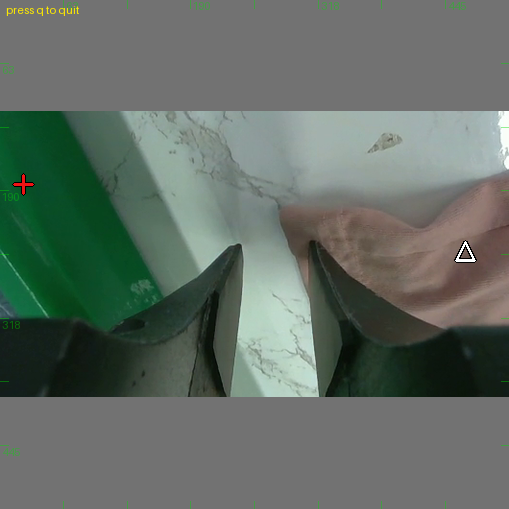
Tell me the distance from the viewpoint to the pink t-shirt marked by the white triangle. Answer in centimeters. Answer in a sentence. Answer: It's 13.9 cm away.
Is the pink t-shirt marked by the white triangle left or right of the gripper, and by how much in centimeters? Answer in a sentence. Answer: I'd say 7.1 cm right.
